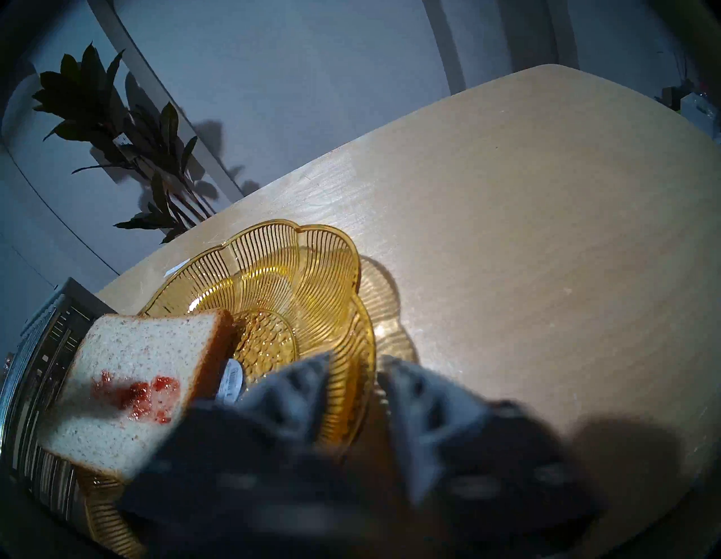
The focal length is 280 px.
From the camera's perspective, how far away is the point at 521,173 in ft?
0.553

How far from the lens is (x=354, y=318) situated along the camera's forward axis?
12.8 cm

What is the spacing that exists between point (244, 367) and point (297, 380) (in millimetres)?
77

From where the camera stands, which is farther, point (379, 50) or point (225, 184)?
point (225, 184)

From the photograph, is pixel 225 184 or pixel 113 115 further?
pixel 225 184

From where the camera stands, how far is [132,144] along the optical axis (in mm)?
1086

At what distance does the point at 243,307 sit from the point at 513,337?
15.8 centimetres

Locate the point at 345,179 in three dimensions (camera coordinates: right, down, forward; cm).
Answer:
(-1.2, -10.0, 26.9)

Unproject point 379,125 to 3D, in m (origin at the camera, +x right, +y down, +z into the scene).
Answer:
(0.113, -0.786, 1.338)

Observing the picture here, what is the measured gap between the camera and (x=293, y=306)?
0.531 ft

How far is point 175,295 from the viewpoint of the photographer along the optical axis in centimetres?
19.1

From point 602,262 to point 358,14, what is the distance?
1429 mm

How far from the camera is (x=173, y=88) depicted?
1212 mm

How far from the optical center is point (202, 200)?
1461 mm

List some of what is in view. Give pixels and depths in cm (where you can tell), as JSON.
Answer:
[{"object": "small round sticker", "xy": [231, 380], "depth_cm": 14.5}, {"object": "metal rack", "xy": [42, 350]}, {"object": "amber glass dish", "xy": [343, 250]}]

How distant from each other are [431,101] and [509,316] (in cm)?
149.5

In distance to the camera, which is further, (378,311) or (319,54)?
(319,54)

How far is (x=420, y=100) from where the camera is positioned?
126.8 cm
